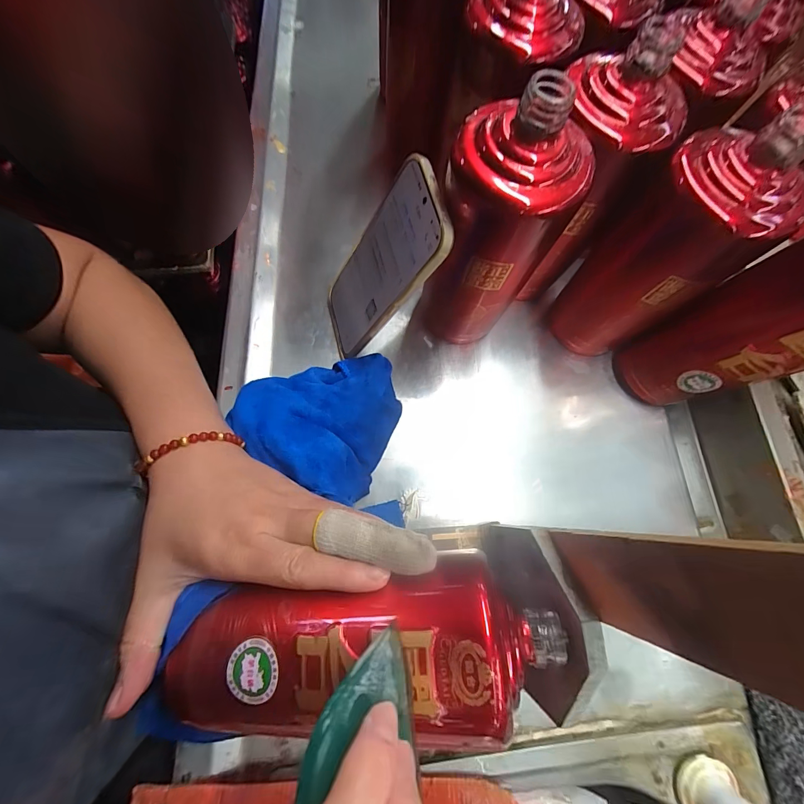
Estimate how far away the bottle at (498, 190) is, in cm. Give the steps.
Endpoints: (575, 94), (422, 311)
Physical size ≈ 20.1 cm
Size in the image = √((575 − 422)² + (311 − 94)²) = 266 px
Focal length ≈ 350 px
Distance from the camera = focal length × physical size / size in the image = 350 × 20.1 / 266 = 26.4 cm
